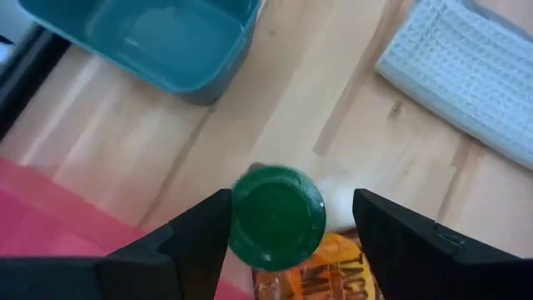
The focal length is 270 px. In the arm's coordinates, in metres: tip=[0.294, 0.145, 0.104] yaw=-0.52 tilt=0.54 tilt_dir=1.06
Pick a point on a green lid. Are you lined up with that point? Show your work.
Green lid: at (276, 218)
Going straight down, the gripper lands at: (293, 199)
Offset right in the picture ≈ -0.007 m
Offset up in the picture ≈ -0.008 m
Picture right, in the arm's axes = (cos(yaw), sin(yaw)) = (cos(-0.52), sin(-0.52)) = (0.868, -0.497)
Picture up, in the arm's axes = (-sin(yaw), cos(yaw)) = (0.497, 0.868)
Move = offset right × picture right + offset up × picture up = -0.007 × (0.868, -0.497) + (-0.008) × (0.497, 0.868) = (-0.010, -0.003) m
Target = tip + move = (0.294, 0.145) + (-0.010, -0.003) = (0.284, 0.142) m
Distance to move = √((-0.010)² + (-0.003)²) = 0.010 m
Lined up (within 0.02 m)? 0.010 < 0.02, so yes
